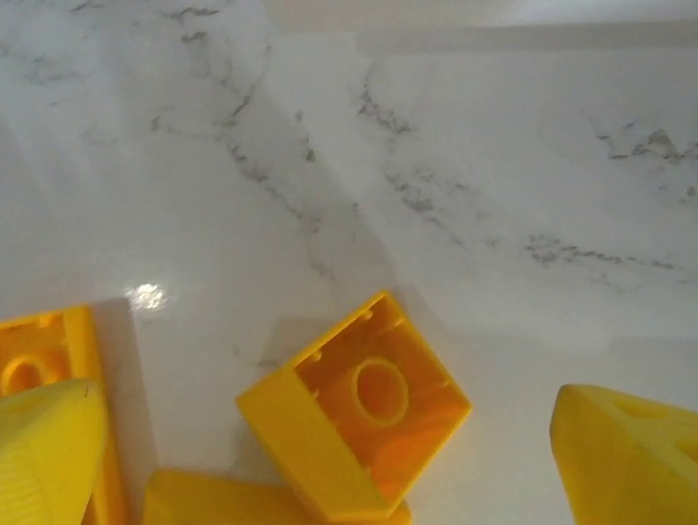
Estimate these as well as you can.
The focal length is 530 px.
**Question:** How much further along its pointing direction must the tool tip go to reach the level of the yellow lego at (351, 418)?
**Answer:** 0.005 m

